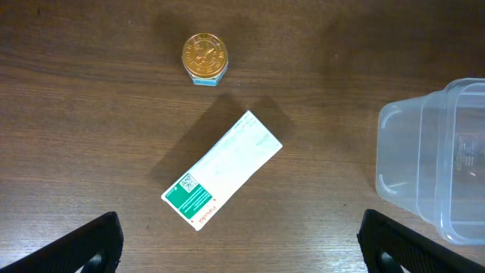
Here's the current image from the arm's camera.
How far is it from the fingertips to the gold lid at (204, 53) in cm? 16.6 centimetres away.
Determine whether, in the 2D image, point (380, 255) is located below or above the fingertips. In the 2D image, point (380, 255) is below the fingertips.
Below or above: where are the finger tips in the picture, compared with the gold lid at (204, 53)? In the picture, the finger tips are below the gold lid at (204, 53).
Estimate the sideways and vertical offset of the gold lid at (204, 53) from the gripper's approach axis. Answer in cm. Shift 3.4 centimetres left and 4.3 centimetres up.
